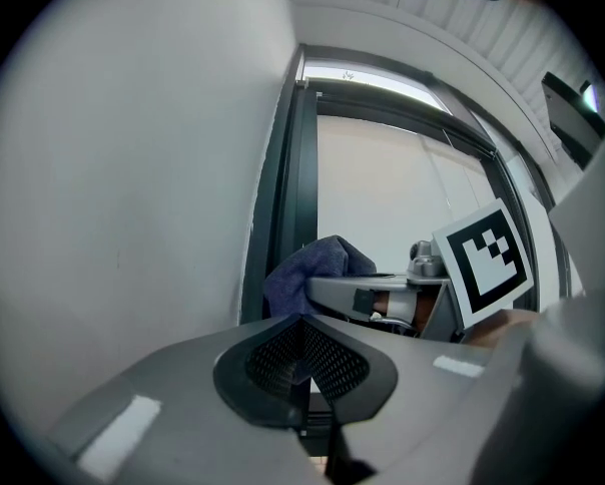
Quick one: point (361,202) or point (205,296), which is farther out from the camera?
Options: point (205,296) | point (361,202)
point (361,202)
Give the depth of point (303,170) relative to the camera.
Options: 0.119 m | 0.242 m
0.242 m
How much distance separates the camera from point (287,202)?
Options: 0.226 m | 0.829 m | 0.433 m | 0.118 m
0.226 m
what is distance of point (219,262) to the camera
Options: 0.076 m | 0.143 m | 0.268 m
0.143 m
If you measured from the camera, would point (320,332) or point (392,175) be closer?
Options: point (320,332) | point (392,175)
point (320,332)
